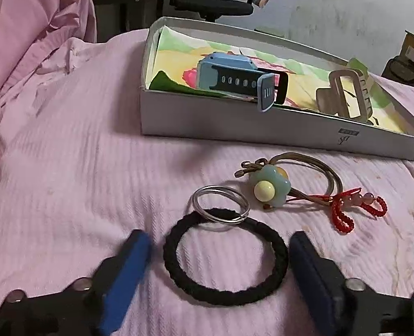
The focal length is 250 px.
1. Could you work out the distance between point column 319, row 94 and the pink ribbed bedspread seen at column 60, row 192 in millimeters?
The Euclidean distance from point column 319, row 94 to the pink ribbed bedspread seen at column 60, row 192 measures 246 millimeters.
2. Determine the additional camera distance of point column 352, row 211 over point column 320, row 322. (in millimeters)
The depth of point column 352, row 211 exceeds that of point column 320, row 322 by 74 millimeters.
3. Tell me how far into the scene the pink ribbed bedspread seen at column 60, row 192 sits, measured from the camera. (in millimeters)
Seen from the camera, the pink ribbed bedspread seen at column 60, row 192 lies at a depth of 121 millimeters.
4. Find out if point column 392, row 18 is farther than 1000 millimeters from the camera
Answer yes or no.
Yes
